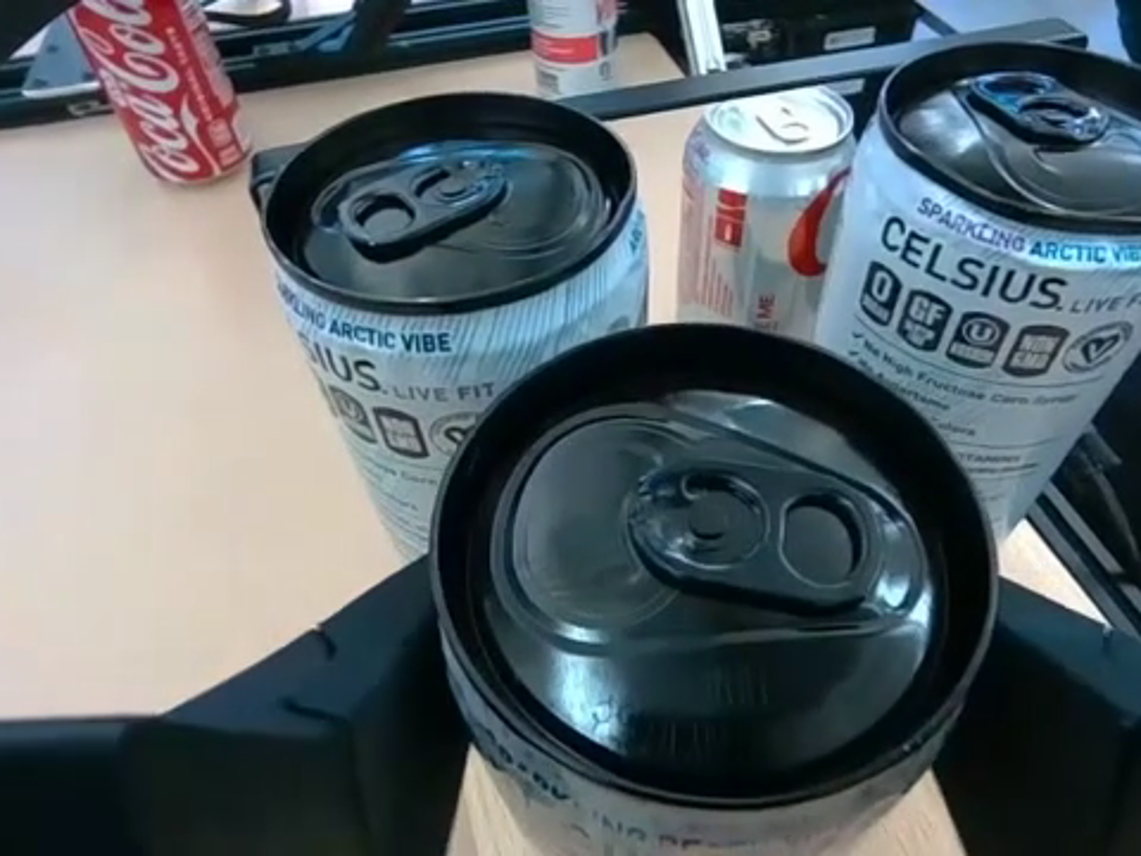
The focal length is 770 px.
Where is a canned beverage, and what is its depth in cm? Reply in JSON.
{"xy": [578, 46], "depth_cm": 52.6}
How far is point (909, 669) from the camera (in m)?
0.07
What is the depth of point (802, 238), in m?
0.30
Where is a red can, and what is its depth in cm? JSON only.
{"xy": [146, 39], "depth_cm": 40.9}
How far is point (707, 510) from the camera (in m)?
0.08
